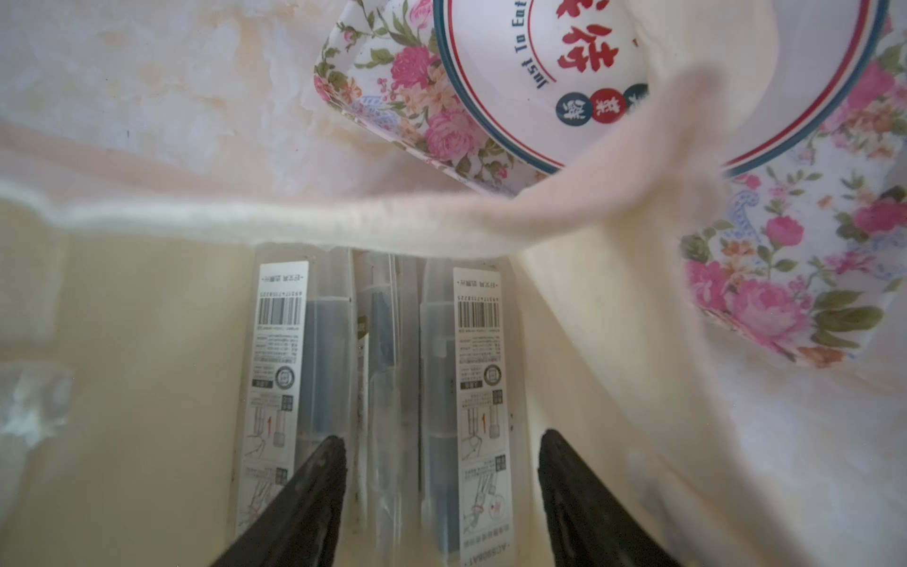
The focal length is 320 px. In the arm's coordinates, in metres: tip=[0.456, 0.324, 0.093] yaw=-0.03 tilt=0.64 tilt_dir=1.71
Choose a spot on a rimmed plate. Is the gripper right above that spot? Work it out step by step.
Rimmed plate: pixel (543, 62)
Going straight down, the gripper lands at: (449, 438)
Offset right in the image ≈ 0.047 m
Offset up in the image ≈ 0.168 m
Image right, in the arm's axes = (cos(yaw), sin(yaw)) = (cos(-0.03), sin(-0.03)) = (1.000, -0.030)
Image up, in the arm's axes = (-sin(yaw), cos(yaw)) = (0.030, 1.000)
Move = offset right · image right + offset up · image up = 0.047 · (1.000, -0.030) + 0.168 · (0.030, 1.000) = (0.052, 0.167) m
Goal = tip + move = (0.456, 0.324) + (0.052, 0.167) = (0.508, 0.491) m
Distance to move = √(0.052² + 0.167²) = 0.175 m
Lined up (within 0.02 m)? 0.175 ≥ 0.02, so no
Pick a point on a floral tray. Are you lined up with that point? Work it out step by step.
Floral tray: pixel (798, 266)
Going straight down, the gripper lands at: (449, 438)
Offset right in the image ≈ 0.163 m
Offset up in the image ≈ 0.063 m
Image right, in the arm's axes = (cos(yaw), sin(yaw)) = (cos(-0.03), sin(-0.03)) = (1.000, -0.030)
Image up, in the arm's axes = (-sin(yaw), cos(yaw)) = (0.030, 1.000)
Move = offset right · image right + offset up · image up = 0.163 · (1.000, -0.030) + 0.063 · (0.030, 1.000) = (0.165, 0.058) m
Goal = tip + move = (0.456, 0.324) + (0.165, 0.058) = (0.621, 0.382) m
Distance to move = √(0.165² + 0.058²) = 0.175 m
Lined up (within 0.02 m)? 0.175 ≥ 0.02, so no
